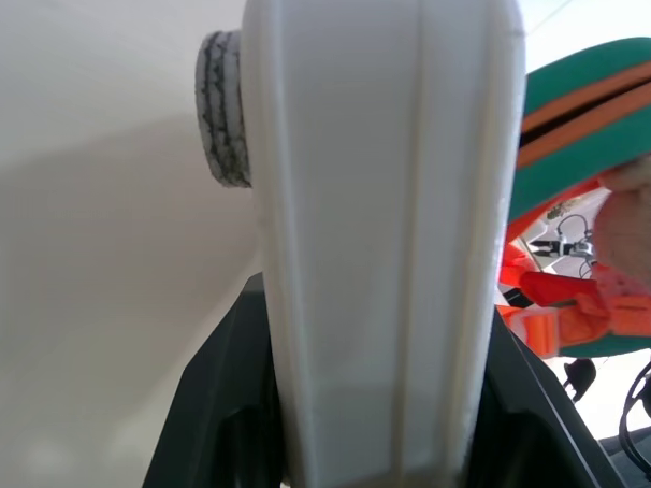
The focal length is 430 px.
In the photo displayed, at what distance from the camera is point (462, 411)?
0.058 meters

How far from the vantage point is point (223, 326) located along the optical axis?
7.1 centimetres

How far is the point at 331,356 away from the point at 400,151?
0.093ft

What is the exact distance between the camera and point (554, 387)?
61mm

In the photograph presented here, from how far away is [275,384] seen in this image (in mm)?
61

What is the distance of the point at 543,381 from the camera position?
6.2 centimetres

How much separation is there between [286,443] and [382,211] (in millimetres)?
37

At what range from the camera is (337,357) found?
0.185 ft

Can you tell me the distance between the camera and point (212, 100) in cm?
6.2

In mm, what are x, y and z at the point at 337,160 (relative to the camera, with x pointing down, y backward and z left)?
(-11, -55, -2)

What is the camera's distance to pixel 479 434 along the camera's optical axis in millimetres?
60

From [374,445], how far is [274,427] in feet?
0.047

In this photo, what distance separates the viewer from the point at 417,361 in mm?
56

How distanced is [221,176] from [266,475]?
0.148 feet

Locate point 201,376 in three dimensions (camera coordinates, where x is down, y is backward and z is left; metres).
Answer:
(0.020, -0.062, 0.018)

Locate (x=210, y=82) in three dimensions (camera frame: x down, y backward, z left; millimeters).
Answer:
(-24, -62, 17)

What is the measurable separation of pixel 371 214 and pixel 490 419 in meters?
0.033
